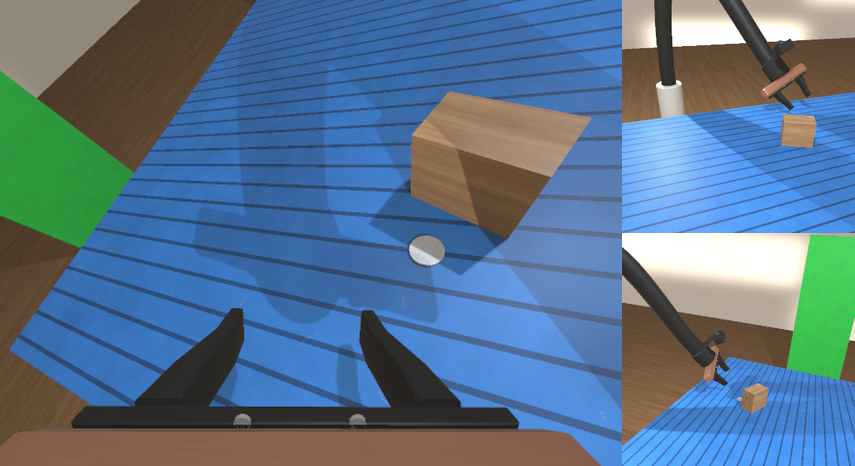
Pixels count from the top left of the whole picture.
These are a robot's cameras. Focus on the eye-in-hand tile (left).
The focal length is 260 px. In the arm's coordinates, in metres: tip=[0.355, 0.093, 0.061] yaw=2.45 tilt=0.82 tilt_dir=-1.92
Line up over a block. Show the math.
Block: pixel (488, 158)
Where the gripper would land if lowered vertically: (321, 335)
Gap right in the picture ≈ 0.105 m
Gap up in the picture ≈ 0.072 m
Picture right, in the arm's axes = (cos(yaw), sin(yaw)) = (cos(2.45), sin(2.45)) = (-0.770, 0.638)
Picture up, in the arm's axes = (-sin(yaw), cos(yaw)) = (-0.638, -0.770)
Move = gap right × picture right + gap up × picture up = 0.105 × (-0.770, 0.638) + 0.072 × (-0.638, -0.770) = (-0.127, 0.012) m
Target = tip + move = (0.355, 0.093) + (-0.127, 0.012) = (0.228, 0.105) m
Distance to move = √((-0.127)² + 0.012²) = 0.128 m
Already lined up (within 0.02 m)? 0.128 ≥ 0.02, so no
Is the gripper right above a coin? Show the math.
Coin: pixel (426, 251)
Where the gripper would land if lowered vertically: (321, 335)
Gap right in the picture ≈ 0.076 m
Gap up in the picture ≈ 0.051 m
Picture right, in the arm's axes = (cos(yaw), sin(yaw)) = (cos(2.45), sin(2.45)) = (-0.770, 0.638)
Picture up, in the arm's axes = (-sin(yaw), cos(yaw)) = (-0.638, -0.770)
Move = gap right × picture right + gap up × picture up = 0.076 × (-0.770, 0.638) + 0.051 × (-0.638, -0.770) = (-0.091, 0.009) m
Target = tip + move = (0.355, 0.093) + (-0.091, 0.009) = (0.264, 0.102) m
Distance to move = √((-0.091)² + 0.009²) = 0.091 m
Lined up (within 0.02 m)? 0.091 ≥ 0.02, so no
